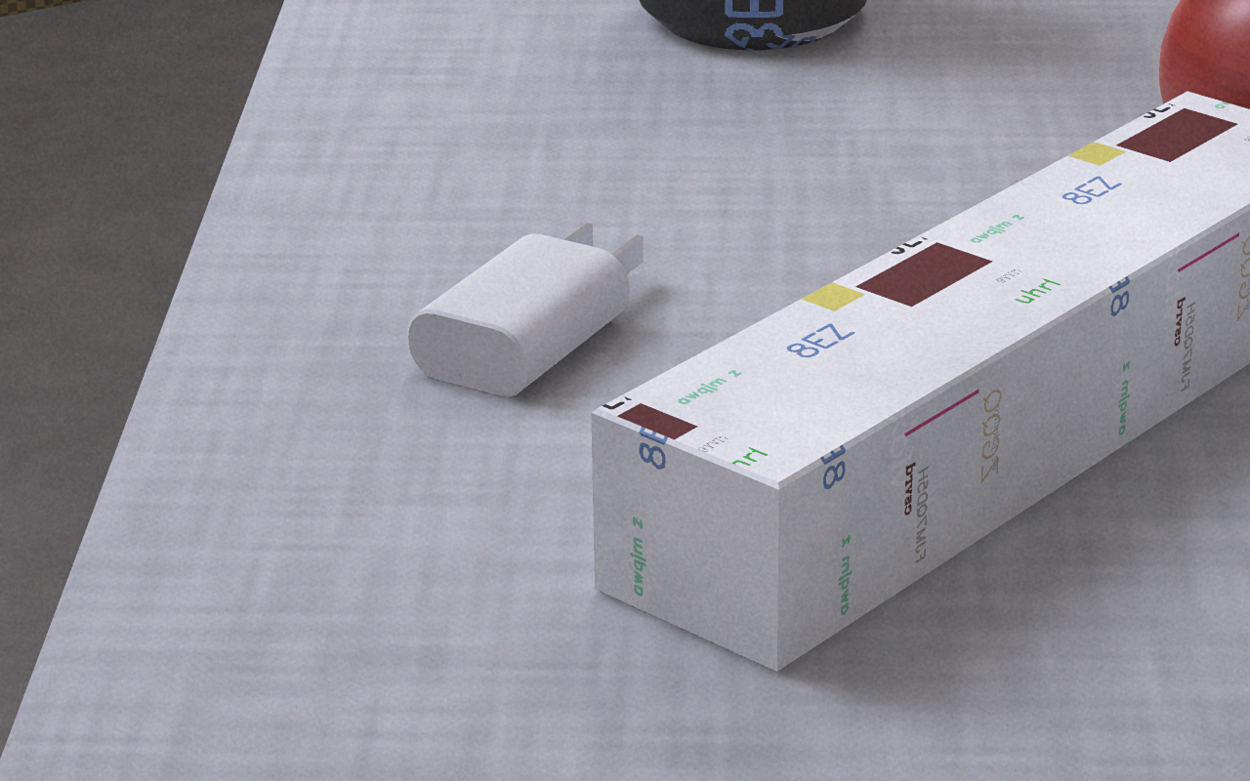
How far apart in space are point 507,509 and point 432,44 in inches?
9.56

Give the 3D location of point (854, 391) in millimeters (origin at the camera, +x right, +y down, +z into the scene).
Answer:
(41, 0, 584)

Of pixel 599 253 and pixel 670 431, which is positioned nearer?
pixel 670 431

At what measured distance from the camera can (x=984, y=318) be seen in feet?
2.00

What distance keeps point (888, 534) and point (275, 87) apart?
28.5 centimetres

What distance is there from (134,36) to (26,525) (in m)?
0.95

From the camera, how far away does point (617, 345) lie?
68.7 centimetres

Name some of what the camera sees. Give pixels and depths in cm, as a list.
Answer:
- plug (522, 311): 66.5 cm

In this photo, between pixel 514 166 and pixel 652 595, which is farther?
pixel 514 166

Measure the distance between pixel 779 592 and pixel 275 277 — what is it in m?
0.19

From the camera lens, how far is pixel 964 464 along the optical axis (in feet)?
1.97

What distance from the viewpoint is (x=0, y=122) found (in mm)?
2985

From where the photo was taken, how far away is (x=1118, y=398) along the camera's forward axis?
63.6 centimetres

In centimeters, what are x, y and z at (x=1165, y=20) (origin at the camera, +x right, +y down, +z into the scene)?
(14.1, -9.6, 84.7)

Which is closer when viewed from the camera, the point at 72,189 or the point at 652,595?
the point at 652,595

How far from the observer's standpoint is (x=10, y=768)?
55.0 cm

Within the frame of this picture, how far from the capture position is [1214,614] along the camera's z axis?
58.8cm

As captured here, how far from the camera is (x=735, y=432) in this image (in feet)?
1.88
